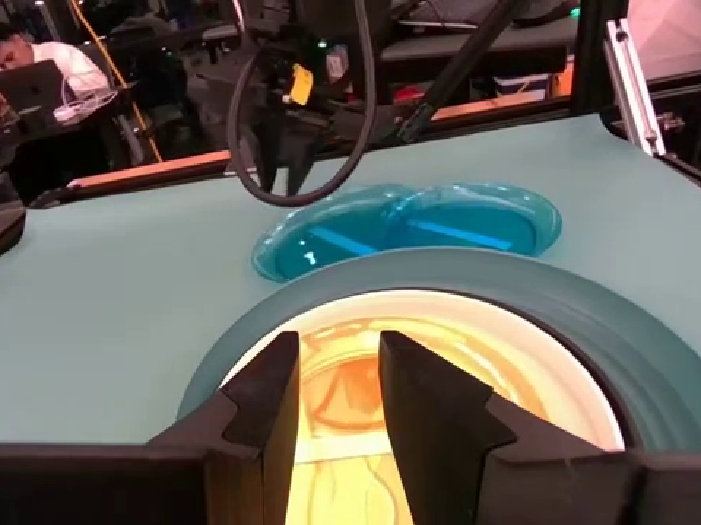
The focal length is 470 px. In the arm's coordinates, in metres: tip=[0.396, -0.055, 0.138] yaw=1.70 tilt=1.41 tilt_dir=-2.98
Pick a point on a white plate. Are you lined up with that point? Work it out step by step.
White plate: pixel (530, 343)
Spot straight below the gripper: below the picture
Error right in the picture ~ 0.094 m
Error up in the picture ~ 0.106 m
Picture right, in the arm's axes = (cos(yaw), sin(yaw)) = (cos(1.70), sin(1.70)) = (-0.129, 0.992)
Picture up, in the arm's axes = (-sin(yaw), cos(yaw)) = (-0.992, -0.129)
Move = error right * picture right + error up * picture up = 0.094 * (-0.129, 0.992) + 0.106 * (-0.992, -0.129) = (-0.117, 0.080) m
New position = tip + move = (0.396, -0.055) + (-0.117, 0.080) = (0.279, 0.025) m
Distance to move = sqrt((-0.117)**2 + 0.080**2) = 0.142 m
Lined up (within 0.02 m)? 0.142 >= 0.02, so no
